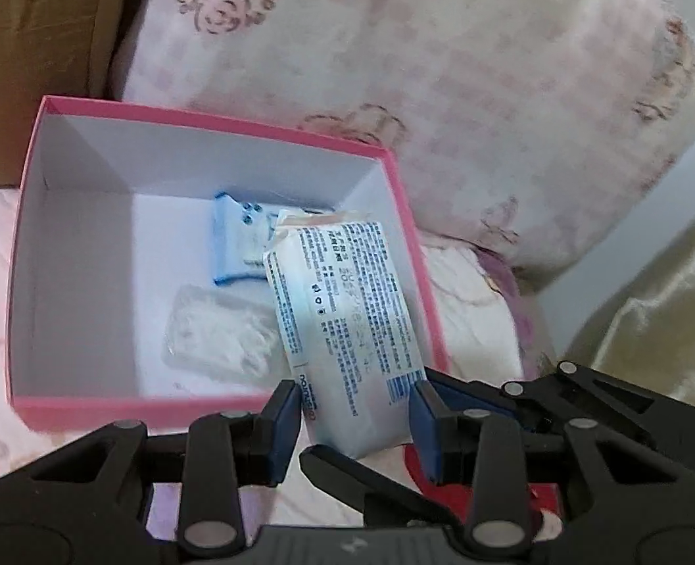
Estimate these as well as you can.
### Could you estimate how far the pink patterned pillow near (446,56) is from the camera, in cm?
35.1 cm.

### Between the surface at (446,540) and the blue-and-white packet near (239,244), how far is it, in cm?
It comes to 36.0 cm.

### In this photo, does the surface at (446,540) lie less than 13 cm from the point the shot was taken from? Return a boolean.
true

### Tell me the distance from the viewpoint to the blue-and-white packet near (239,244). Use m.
Looks like 0.399 m.

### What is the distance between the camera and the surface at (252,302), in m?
0.393 m, roughly.

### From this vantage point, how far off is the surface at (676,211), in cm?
Looks like 75.6 cm.

